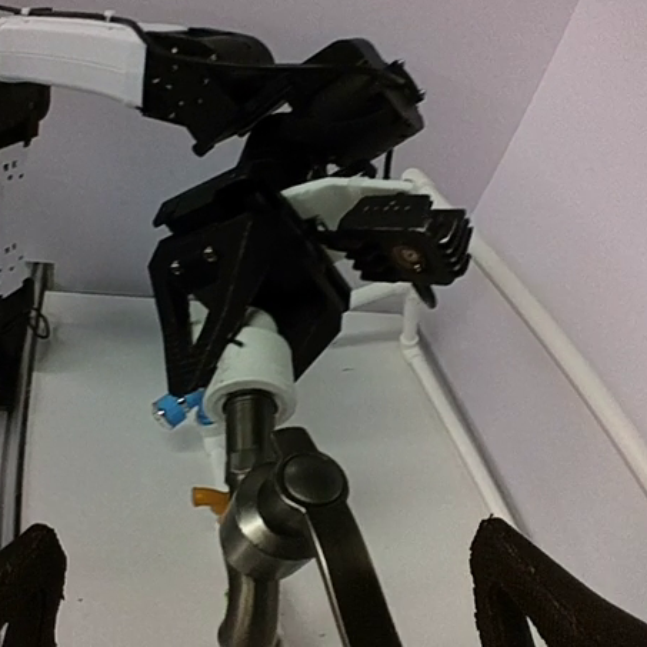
**Question:** Camera-to-white fitting at pixel 257,362 range (inches)? Just the number.
**Answer:** 7

